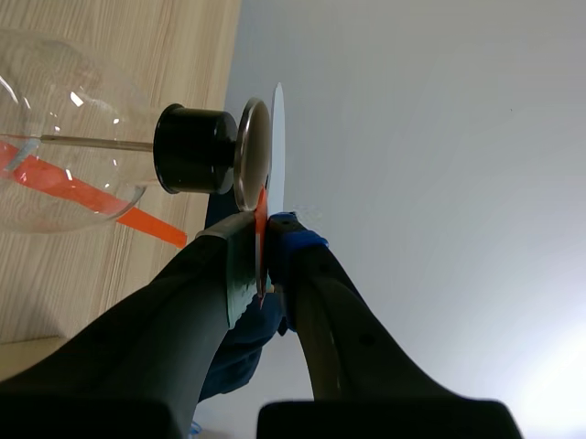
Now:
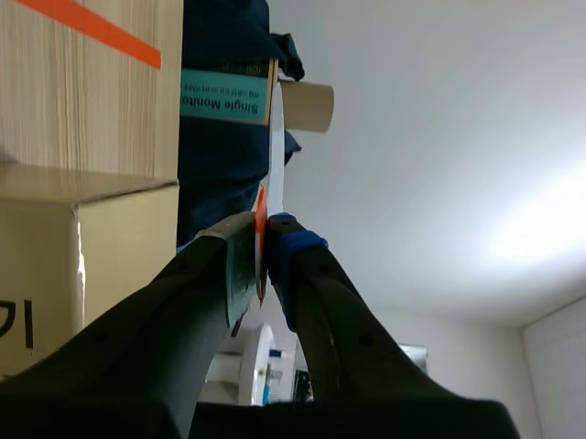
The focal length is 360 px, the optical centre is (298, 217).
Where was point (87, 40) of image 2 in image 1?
[135, 233]
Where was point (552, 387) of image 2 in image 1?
out of view
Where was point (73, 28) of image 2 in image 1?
[128, 226]
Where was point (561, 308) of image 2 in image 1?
out of view
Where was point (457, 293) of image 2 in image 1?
out of view
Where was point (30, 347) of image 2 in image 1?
out of view
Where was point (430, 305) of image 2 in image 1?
out of view
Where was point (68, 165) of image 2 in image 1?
hidden
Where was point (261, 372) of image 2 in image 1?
out of view
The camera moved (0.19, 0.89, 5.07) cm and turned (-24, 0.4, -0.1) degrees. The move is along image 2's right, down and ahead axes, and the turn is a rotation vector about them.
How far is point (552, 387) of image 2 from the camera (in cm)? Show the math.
Same point in image 1: out of view, so can't triangulate
Estimated depth ≈ 217.8 cm
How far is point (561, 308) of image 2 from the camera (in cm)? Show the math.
Same point in image 1: out of view, so can't triangulate
Estimated depth ≈ 214.7 cm
